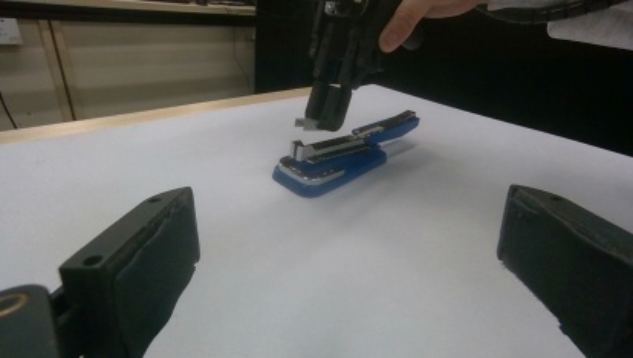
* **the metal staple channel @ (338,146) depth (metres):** 0.332
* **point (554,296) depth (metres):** 0.076
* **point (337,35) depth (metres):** 0.290
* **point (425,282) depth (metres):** 0.224
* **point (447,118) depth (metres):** 0.558
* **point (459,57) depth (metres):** 0.818
